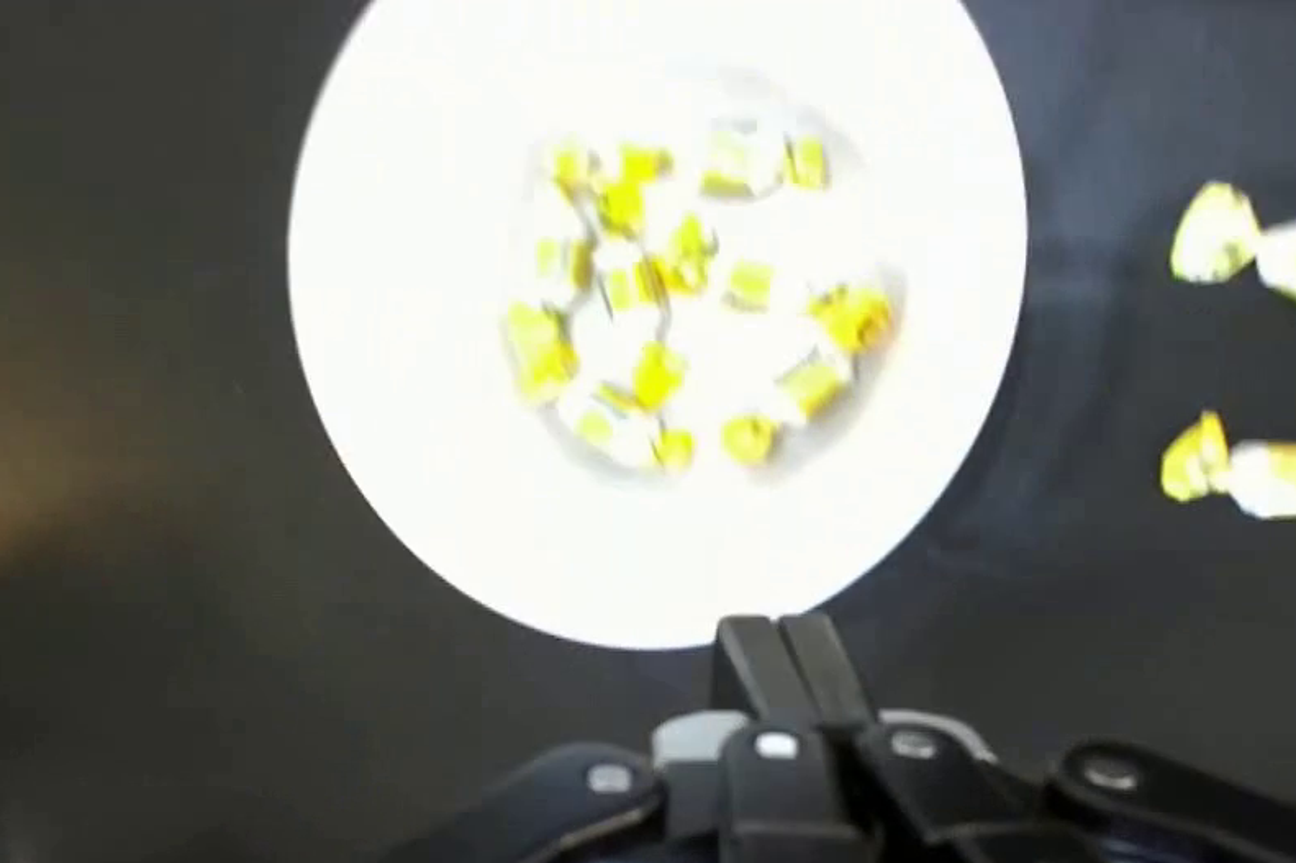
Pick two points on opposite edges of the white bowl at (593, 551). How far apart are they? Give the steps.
True size: about 16.2 cm
Edges: (295, 324), (1015, 324)
Size in pixels = 1015 - 295 = 720 px
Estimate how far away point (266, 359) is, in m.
0.378
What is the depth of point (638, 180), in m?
0.317
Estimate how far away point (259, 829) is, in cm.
41.0
